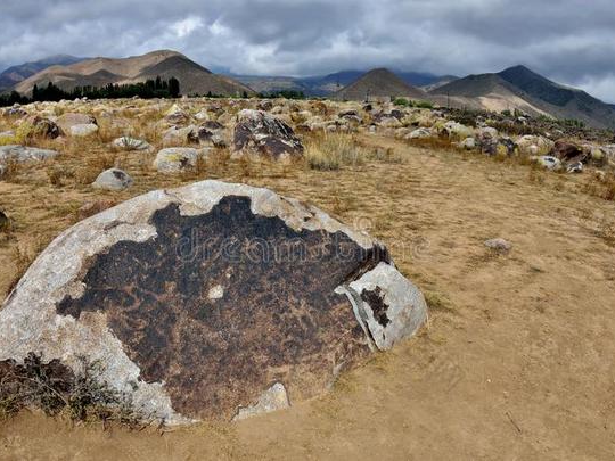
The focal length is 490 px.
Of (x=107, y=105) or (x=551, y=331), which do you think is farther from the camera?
(x=107, y=105)

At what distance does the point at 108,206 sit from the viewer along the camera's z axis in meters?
6.36

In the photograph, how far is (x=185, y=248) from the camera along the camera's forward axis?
399 centimetres

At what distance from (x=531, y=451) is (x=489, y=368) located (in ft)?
2.96

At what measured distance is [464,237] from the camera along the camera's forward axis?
23.1ft

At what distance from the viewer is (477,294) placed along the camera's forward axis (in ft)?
17.6

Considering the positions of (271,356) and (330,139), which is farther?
(330,139)

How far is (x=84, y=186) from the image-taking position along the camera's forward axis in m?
8.67

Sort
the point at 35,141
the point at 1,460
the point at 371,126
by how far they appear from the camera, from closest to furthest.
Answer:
the point at 1,460, the point at 35,141, the point at 371,126

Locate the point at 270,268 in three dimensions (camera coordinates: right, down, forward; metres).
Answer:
(-0.31, 0.32, 4.13)

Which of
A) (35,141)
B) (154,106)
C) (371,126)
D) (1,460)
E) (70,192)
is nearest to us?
(1,460)

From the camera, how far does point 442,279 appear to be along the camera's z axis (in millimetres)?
5664

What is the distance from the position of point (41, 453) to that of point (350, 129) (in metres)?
17.8

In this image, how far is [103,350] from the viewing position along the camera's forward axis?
347 centimetres

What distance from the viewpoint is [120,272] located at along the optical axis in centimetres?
377

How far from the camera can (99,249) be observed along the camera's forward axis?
12.6 ft

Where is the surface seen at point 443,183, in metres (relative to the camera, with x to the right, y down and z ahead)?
(2.96, -1.02, 10.61)

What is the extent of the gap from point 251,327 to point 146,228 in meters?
1.20

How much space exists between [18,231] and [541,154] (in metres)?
15.3

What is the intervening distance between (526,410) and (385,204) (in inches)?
202

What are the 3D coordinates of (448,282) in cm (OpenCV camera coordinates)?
(161, 60, 559)

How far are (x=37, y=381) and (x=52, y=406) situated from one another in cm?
21

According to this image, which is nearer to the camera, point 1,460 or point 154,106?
point 1,460
